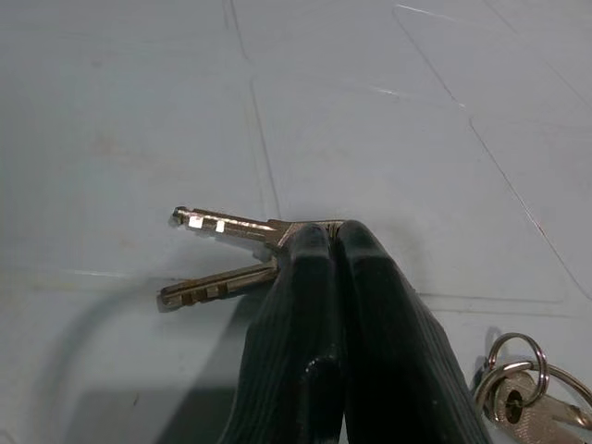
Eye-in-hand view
**Which is closer to the camera if you compare the surface at (420, 89) and the surface at (162, 313)?**
The surface at (162, 313)

**Estimate how far from the lens the keys at (228, 283) is. Write numbers in words.**
One hundred two millimetres

**I want the one farther from the camera, the surface at (568, 149) or the surface at (519, 306).**
The surface at (568, 149)

